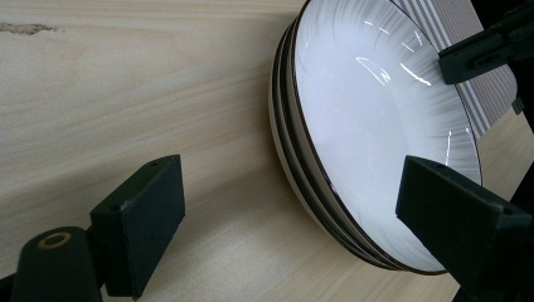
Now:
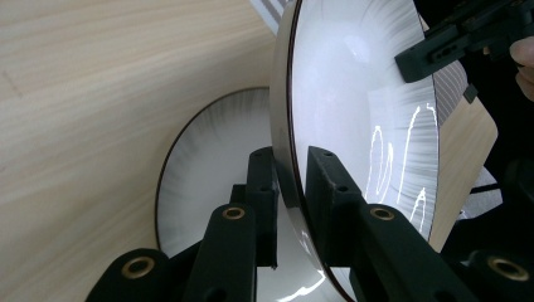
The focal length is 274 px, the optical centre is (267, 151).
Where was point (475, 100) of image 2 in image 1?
[521, 113]
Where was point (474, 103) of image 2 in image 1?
[519, 116]
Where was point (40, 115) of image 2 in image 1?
out of view
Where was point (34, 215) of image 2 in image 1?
[143, 51]
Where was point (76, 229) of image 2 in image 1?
[178, 79]
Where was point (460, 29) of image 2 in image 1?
moved
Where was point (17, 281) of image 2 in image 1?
[120, 105]
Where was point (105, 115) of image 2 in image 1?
out of view
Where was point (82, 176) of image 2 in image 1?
[190, 34]
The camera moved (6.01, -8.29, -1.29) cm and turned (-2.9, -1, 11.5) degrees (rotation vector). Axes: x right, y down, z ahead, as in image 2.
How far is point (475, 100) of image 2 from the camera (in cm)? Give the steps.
Match in image 1: (521, 113)
Lens distortion: small
Corrected for the turn = (521, 113) rotated by (2.9, 1, -11.5) degrees = (519, 46)
Shift in y = 46 - 100 = -54 px
Pixels from centre = 46 - 151 = -105 px
Depth = (focal length * move down - pixels from centre * move ahead) / shift = (274 * (-8.29) - (-105) * (-1.29)) / (-54) = (-2271.46 - 135.45) / (-54) = -2406.91 / (-54) = 44.6 cm
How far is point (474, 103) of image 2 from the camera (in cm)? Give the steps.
Match in image 1: (519, 116)
Lens distortion: small
Corrected for the turn = (519, 116) rotated by (2.9, 1, -11.5) degrees = (517, 50)
Shift in y = 50 - 103 = -53 px
Pixels from centre = 50 - 151 = -101 px
Depth = (focal length * move down - pixels from centre * move ahead) / shift = (274 * (-8.29) - (-101) * (-1.29)) / (-53) = (-2271.46 - 130.29) / (-53) = -2401.75 / (-53) = 45.3 cm
